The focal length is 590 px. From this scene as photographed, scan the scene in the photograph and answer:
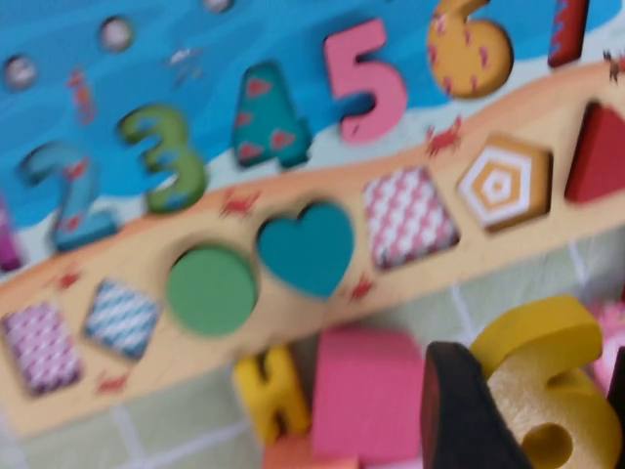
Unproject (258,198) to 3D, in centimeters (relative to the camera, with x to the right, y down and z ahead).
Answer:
(-2.1, -1.5, 22.0)

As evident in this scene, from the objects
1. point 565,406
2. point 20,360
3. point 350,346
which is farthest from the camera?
point 20,360

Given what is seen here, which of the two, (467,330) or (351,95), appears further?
(467,330)

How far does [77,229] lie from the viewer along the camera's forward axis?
0.223 meters

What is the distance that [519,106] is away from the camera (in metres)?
0.217

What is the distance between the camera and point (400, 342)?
0.703ft

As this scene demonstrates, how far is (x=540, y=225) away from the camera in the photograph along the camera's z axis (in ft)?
0.742

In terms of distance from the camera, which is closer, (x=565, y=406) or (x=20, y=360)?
(x=565, y=406)

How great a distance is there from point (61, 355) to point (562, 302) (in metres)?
0.190

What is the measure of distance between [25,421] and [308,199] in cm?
14.2

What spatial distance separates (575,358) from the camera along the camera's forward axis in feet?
0.343

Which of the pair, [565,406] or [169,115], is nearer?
[565,406]

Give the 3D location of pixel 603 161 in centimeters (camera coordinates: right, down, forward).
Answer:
(10.4, -2.8, 21.6)

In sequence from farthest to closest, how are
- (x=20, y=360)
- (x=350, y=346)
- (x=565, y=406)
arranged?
(x=20, y=360) > (x=350, y=346) > (x=565, y=406)

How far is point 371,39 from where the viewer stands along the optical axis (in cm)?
20.7

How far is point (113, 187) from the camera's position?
221mm

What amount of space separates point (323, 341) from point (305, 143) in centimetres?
7.3

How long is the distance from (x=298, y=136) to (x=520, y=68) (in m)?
0.083

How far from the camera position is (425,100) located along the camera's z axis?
216mm

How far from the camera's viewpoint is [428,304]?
23.3 cm

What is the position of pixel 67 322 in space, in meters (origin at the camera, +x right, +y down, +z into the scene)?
(-0.094, 0.032, 0.229)

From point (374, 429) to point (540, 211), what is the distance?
102 millimetres

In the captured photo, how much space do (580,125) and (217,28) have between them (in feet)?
0.446
